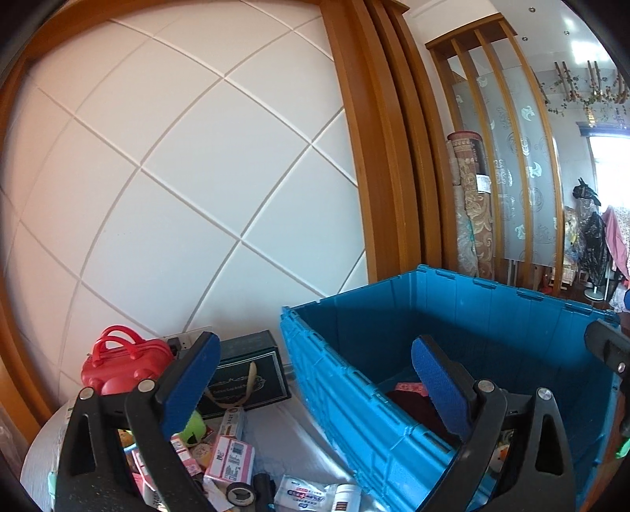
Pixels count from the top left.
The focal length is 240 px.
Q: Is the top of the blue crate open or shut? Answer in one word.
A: Open
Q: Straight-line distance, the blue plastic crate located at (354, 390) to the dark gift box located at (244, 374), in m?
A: approx 0.396 meters
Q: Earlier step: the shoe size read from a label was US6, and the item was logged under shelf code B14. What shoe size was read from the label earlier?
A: The shoe size read from the label was US6.
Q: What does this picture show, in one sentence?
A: A gripper with blue pads on its fingers is held over a blue crate and a cluttered surface in a room with a white panelled wall and wooden trim.
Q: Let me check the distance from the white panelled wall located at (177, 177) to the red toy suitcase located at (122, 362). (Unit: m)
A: Straight line: 0.546 meters.
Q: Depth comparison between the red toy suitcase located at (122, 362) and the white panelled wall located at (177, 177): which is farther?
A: The white panelled wall is more distant.
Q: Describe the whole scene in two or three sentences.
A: A blue plastic crate stands beside a pale surface crowded with small items, including a shiny red case with handles, a dark box and some small cartons. Behind them is a white wall with a diamond pattern, framed by curved wooden trim. To the right, rolled-up material leans by a wooden-framed partition, with a bright window farther back.
